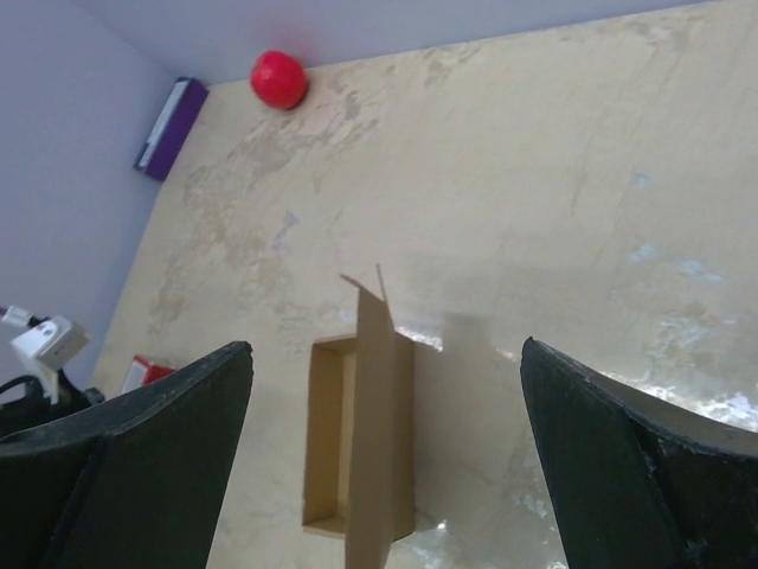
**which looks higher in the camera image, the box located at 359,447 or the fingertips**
the fingertips

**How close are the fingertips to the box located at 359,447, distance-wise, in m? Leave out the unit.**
0.168

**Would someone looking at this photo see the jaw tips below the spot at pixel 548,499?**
no

